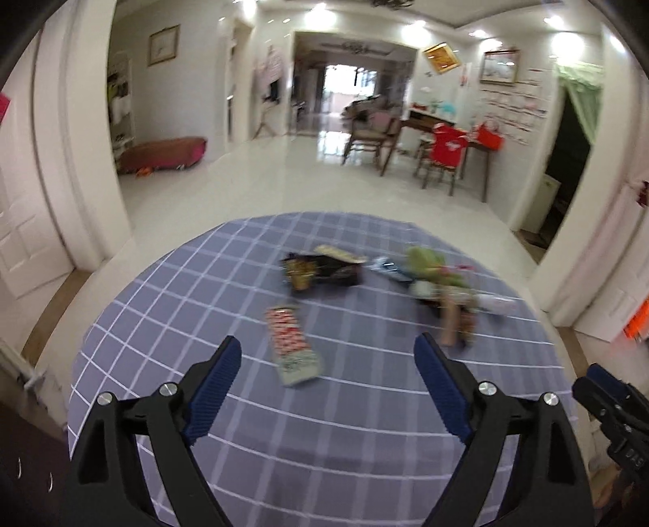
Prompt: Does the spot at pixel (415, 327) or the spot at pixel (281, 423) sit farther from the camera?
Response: The spot at pixel (415, 327).

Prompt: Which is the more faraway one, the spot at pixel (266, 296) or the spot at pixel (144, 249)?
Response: The spot at pixel (144, 249).

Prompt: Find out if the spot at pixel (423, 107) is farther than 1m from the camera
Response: Yes.

